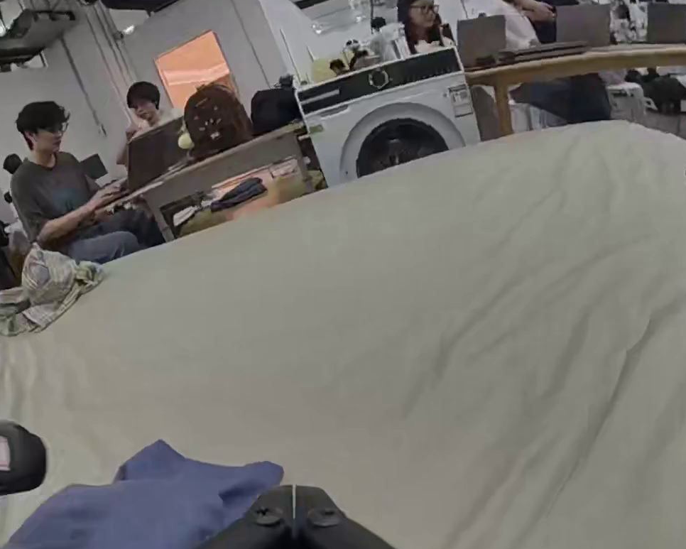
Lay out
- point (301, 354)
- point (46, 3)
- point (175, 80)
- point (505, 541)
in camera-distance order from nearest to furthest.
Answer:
point (505, 541), point (301, 354), point (46, 3), point (175, 80)

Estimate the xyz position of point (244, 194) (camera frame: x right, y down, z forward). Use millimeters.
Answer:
(-523, -441, 2116)

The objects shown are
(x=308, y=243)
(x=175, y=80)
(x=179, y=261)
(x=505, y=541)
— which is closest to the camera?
(x=505, y=541)

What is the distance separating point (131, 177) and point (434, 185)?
4.401 ft

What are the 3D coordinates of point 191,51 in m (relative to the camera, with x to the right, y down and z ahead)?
(-2.239, -3.553, 5.434)

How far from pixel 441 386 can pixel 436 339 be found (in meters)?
0.06

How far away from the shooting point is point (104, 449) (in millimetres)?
362

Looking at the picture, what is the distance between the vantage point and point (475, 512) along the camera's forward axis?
216 millimetres

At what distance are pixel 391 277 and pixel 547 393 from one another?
268mm

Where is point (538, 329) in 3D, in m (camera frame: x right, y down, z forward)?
(0.181, 0.047, 0.344)

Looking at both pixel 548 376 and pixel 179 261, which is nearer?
pixel 548 376

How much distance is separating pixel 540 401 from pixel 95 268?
3.766 feet

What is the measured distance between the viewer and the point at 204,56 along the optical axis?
5491 mm

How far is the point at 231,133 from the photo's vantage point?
1450 millimetres

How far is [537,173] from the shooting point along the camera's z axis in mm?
692

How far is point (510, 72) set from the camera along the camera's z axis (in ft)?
4.00

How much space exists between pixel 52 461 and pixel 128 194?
1427mm

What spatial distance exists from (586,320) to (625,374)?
2.97 inches

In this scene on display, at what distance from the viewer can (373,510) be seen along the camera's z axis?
0.783 ft

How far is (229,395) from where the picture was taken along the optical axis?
1.298 ft

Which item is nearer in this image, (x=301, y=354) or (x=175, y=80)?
(x=301, y=354)

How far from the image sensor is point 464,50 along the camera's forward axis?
1.55m

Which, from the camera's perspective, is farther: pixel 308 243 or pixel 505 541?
pixel 308 243
